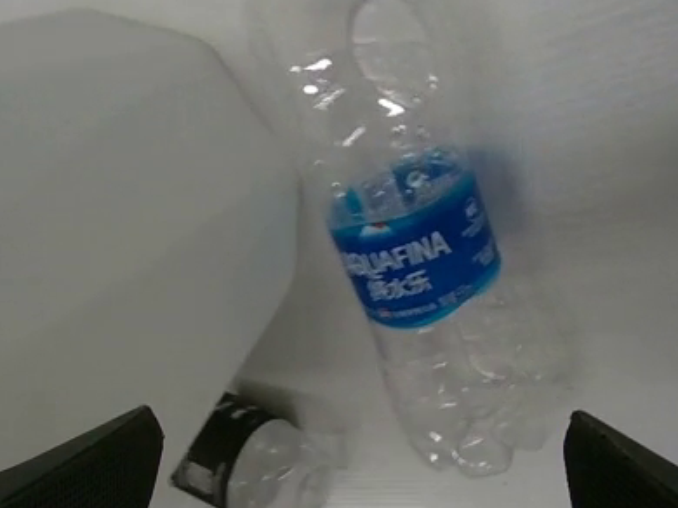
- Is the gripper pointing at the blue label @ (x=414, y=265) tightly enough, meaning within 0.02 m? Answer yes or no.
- no
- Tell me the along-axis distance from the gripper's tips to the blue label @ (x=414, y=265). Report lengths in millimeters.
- 87 mm
